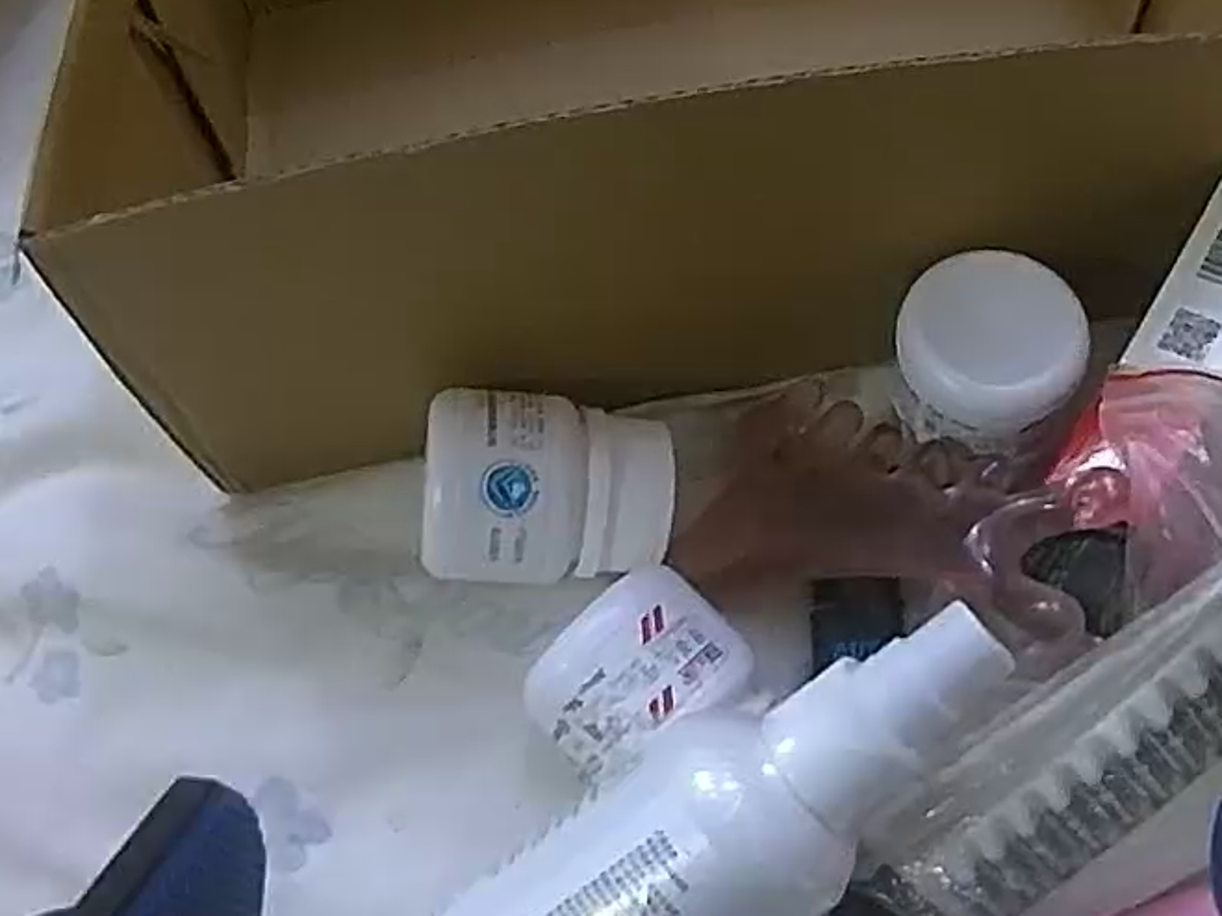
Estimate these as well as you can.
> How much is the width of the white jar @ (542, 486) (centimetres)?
5.0 centimetres
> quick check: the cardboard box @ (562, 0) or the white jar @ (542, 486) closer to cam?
The white jar
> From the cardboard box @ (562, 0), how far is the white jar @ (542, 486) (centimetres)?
18.3 centimetres
